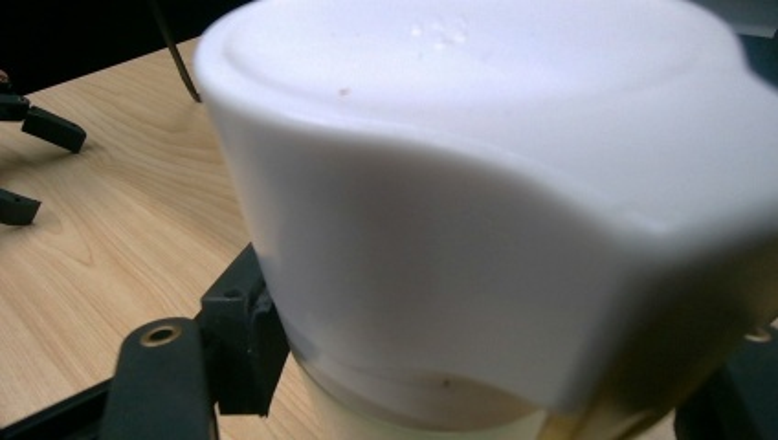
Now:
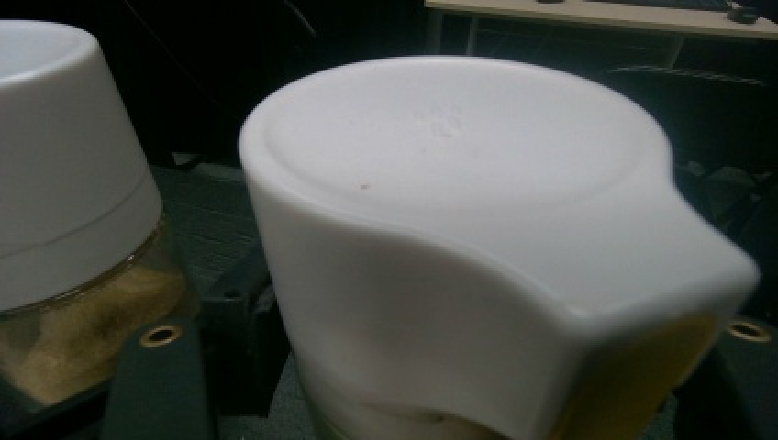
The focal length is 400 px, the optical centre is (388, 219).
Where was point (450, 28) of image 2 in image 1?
out of view
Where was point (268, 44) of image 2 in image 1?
out of view
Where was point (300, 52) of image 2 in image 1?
out of view
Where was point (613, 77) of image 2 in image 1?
out of view
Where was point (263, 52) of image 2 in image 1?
out of view
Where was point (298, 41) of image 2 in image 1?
out of view
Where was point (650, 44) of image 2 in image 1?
out of view
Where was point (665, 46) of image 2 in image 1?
out of view
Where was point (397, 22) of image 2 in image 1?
out of view
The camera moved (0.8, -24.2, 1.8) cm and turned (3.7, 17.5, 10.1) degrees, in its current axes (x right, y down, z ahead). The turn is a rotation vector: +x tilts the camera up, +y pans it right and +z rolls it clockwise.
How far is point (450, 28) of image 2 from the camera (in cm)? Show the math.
In image 1: out of view, so can't triangulate
Depth by eye ≈ 206.2 cm
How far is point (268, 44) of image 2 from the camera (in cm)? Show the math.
In image 1: out of view, so can't triangulate
Depth by eye ≈ 163.0 cm
